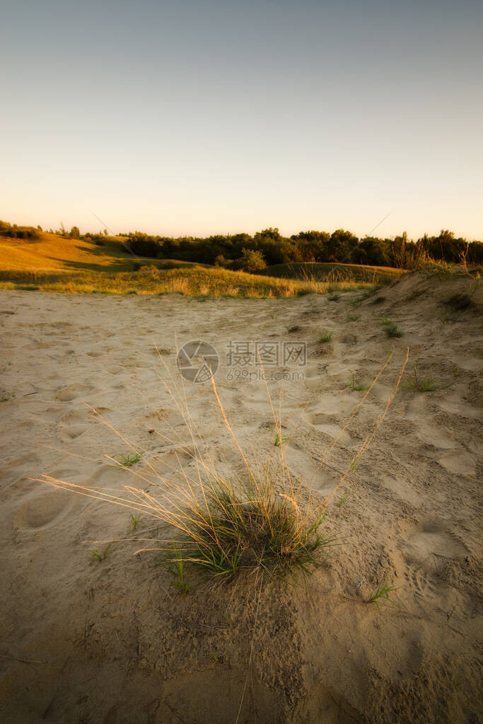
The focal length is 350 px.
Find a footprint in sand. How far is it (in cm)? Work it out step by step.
Position in the image: (435, 541)
Edge pixels: (408, 539), (464, 546)
Size in pixels = √((464 − 408)² + (546 − 539)²) = 56 px
True size ≈ 14.1 cm
Distance = focal length × true size / size in pixels = 350 × 14.1 / 56 = 88.1 cm
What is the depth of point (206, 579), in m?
0.80
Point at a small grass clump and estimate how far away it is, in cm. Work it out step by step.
Position in the image: (248, 531)
Edge pixels: (172, 524), (330, 540)
Size in pixels = √((330 − 172)² + (540 − 524)²) = 159 px
True size ≈ 37.6 cm
Distance = focal length × true size / size in pixels = 350 × 37.6 / 159 = 82.8 cm
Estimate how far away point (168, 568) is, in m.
0.82
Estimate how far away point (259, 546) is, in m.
0.83
